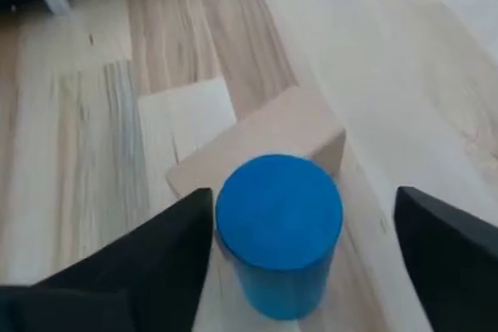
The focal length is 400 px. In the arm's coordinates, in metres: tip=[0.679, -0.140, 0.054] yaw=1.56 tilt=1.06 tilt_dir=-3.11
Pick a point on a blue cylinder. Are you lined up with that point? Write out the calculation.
Blue cylinder: pixel (277, 230)
Where the gripper would land if lowered straight down: (307, 204)
Error right in the picture ~ -0.008 m
Error up in the picture ~ -0.015 m
Picture right, in the arm's axes = (cos(yaw), sin(yaw)) = (cos(1.56), sin(1.56)) = (0.011, 1.000)
Picture up, in the arm's axes = (-sin(yaw), cos(yaw)) = (-1.000, 0.011)
Move = error right * picture right + error up * picture up = -0.008 * (0.011, 1.000) + (-0.015) * (-1.000, 0.011) = (0.015, -0.008) m
Target = tip + move = (0.679, -0.140) + (0.015, -0.008) = (0.694, -0.148) m
Length of the move = sqrt(0.015**2 + (-0.008)**2) = 0.017 m
Lined up (within 0.02 m)? 0.017 < 0.02, so yes
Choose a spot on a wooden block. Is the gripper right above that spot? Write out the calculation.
Wooden block: pixel (269, 135)
Where the gripper would land if lowered straight down: (307, 204)
Error right in the picture ~ -0.011 m
Error up in the picture ~ 0.036 m
Picture right, in the arm's axes = (cos(yaw), sin(yaw)) = (cos(1.56), sin(1.56)) = (0.011, 1.000)
Picture up, in the arm's axes = (-sin(yaw), cos(yaw)) = (-1.000, 0.011)
Move = error right * picture right + error up * picture up = -0.011 * (0.011, 1.000) + 0.036 * (-1.000, 0.011) = (-0.036, -0.011) m
Target = tip + move = (0.679, -0.140) + (-0.036, -0.011) = (0.643, -0.151) m
Length of the move = sqrt((-0.036)**2 + (-0.011)**2) = 0.038 m
Lined up (within 0.02 m)? 0.038 >= 0.02, so no
